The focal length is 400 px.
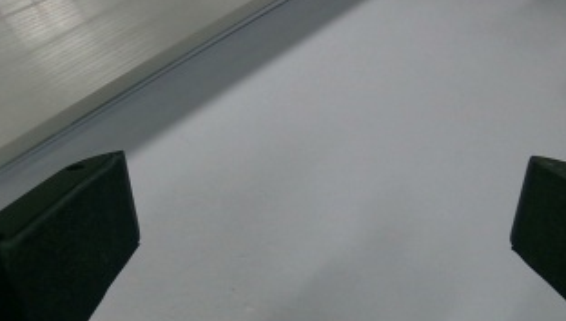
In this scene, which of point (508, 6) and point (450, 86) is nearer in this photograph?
point (450, 86)

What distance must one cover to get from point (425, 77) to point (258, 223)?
13.4cm

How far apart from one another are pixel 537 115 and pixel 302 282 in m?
0.156

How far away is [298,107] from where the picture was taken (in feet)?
0.733

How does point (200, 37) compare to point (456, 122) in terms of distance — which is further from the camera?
point (200, 37)

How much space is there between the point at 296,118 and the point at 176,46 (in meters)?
0.090

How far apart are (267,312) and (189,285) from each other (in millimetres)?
35

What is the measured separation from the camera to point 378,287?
157 millimetres

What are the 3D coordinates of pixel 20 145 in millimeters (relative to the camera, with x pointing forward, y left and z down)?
(207, 135, -7)

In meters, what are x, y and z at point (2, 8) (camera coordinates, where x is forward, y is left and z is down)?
(0.286, 0.196, -0.106)

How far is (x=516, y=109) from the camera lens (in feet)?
0.691

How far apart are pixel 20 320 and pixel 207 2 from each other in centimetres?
24.6

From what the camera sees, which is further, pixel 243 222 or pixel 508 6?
pixel 508 6

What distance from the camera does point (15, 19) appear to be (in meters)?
0.276

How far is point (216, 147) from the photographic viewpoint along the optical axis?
210mm

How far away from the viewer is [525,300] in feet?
0.488

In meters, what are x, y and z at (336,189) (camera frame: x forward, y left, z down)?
(0.188, -0.026, 0.014)

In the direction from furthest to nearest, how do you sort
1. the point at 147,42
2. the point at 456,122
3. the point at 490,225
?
the point at 147,42 > the point at 456,122 > the point at 490,225

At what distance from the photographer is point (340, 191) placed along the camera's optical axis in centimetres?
18.7

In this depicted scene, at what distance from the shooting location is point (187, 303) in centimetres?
15.9

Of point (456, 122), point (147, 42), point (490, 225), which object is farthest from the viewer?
point (147, 42)

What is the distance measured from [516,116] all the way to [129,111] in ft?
0.705

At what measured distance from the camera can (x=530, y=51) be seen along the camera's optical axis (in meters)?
0.240
